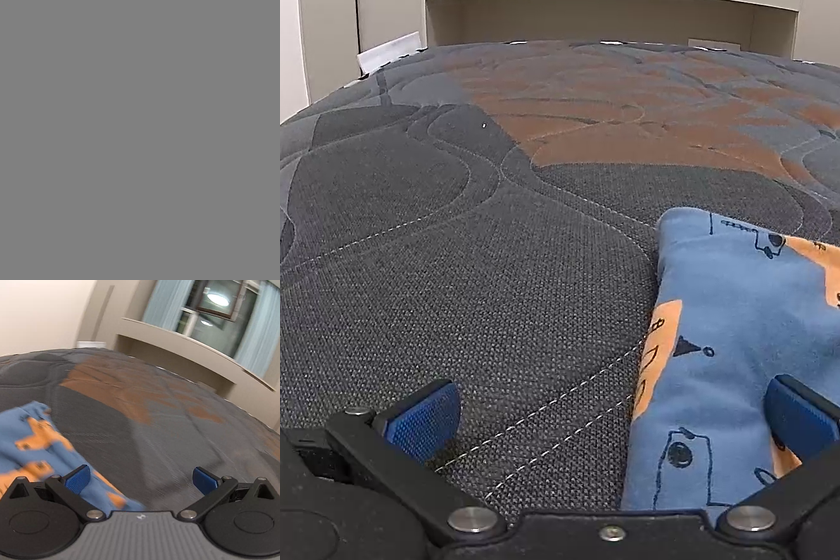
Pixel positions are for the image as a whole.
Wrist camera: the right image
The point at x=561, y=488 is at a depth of 14.7 cm.
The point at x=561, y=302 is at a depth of 23.3 cm.
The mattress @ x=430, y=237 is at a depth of 28.9 cm.
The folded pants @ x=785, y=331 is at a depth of 15.6 cm.
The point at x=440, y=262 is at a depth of 26.5 cm.
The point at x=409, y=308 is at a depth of 23.1 cm.
